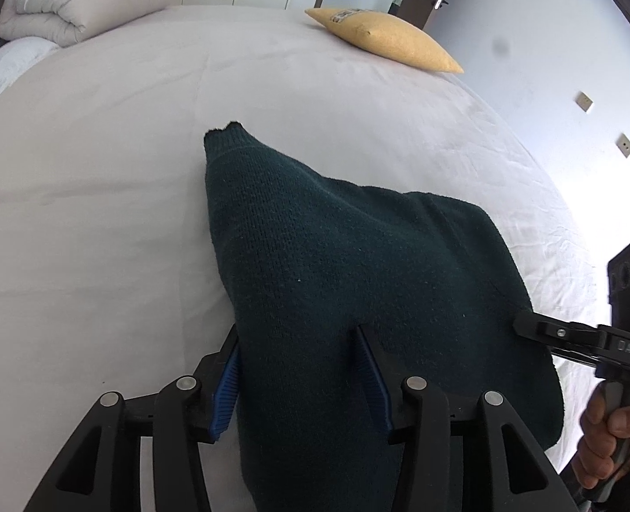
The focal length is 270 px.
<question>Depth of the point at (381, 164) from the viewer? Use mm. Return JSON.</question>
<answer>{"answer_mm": 286}</answer>
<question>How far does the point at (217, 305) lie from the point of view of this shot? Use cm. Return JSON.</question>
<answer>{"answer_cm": 15.4}</answer>
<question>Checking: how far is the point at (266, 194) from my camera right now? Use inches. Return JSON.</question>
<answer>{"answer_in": 5.7}</answer>
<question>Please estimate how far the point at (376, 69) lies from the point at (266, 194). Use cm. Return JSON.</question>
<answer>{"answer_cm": 57.8}</answer>
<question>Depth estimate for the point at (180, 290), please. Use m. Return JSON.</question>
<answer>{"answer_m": 0.152}</answer>
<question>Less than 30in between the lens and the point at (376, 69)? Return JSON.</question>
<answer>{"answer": true}</answer>
